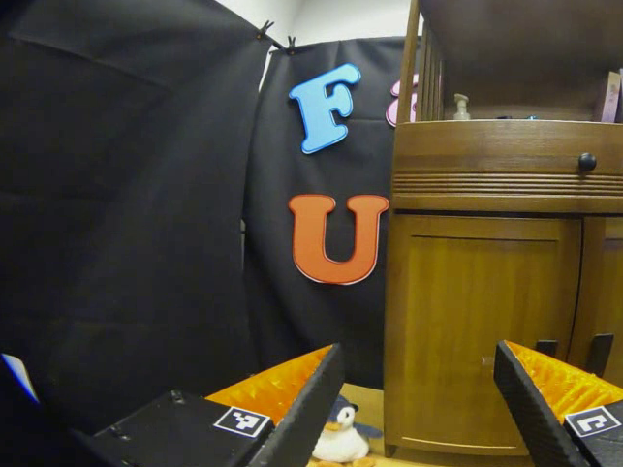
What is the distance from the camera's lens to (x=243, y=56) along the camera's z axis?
2.850ft

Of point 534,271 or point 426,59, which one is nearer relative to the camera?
point 534,271

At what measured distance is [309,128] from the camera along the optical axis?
3.162 ft

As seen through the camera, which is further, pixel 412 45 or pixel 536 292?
pixel 412 45

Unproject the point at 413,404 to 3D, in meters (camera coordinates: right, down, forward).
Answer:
(0.136, 0.326, 0.425)

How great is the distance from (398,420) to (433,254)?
349mm

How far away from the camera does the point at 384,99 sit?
884 mm

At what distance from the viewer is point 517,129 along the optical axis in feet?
1.059

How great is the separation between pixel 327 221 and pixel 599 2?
3.276ft

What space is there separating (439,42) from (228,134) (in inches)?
26.14

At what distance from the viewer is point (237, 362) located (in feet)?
3.007

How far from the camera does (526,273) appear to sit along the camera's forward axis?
0.327 meters

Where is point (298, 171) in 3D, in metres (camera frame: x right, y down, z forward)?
(-0.047, -0.219, 0.985)

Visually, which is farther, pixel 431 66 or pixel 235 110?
pixel 235 110

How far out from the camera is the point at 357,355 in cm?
94.0

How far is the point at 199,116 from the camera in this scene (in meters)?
0.802

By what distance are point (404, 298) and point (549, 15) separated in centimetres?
74.1

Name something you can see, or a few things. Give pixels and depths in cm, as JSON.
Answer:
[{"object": "round dark knob", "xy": [586, 162], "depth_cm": 26.2}, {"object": "toy penguin", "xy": [342, 440], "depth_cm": 47.2}, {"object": "brown wooden shoe cabinet", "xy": [558, 188], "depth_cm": 29.5}]
